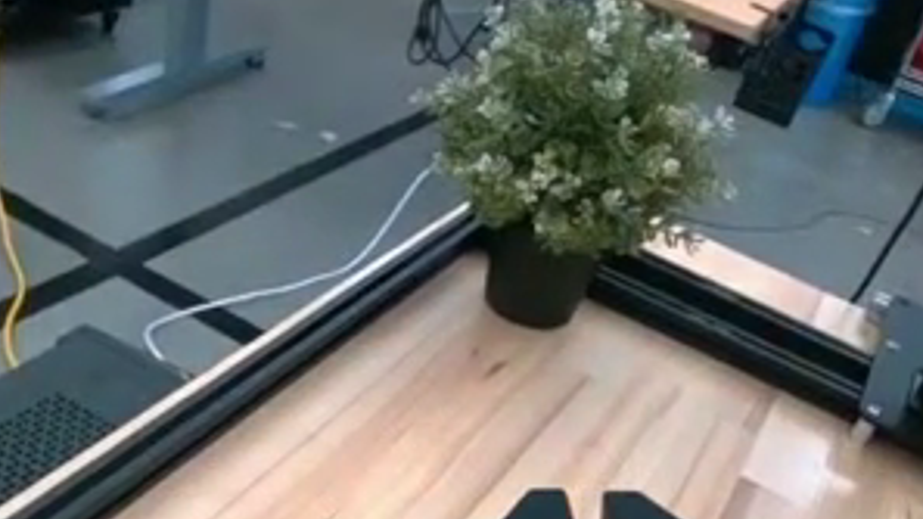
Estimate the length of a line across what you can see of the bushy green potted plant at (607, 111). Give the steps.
True size ≈ 16.3 cm
Opposite edges: (471, 203), (696, 53)
Size in the image = √((696 − 471)² + (203 − 53)²) = 270 px
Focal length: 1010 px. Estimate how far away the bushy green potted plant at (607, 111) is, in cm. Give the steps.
Depth = focal length × true size ÷ size in the image = 1010 × 16.3 ÷ 270 = 61.0 cm
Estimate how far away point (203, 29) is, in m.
2.830
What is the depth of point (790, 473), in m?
0.635
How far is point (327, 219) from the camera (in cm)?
248.6
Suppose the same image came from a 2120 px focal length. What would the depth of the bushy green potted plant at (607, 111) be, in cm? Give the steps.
Depth = focal length × true size ÷ size in the image = 2120 × 16.3 ÷ 270 = 128.0 cm
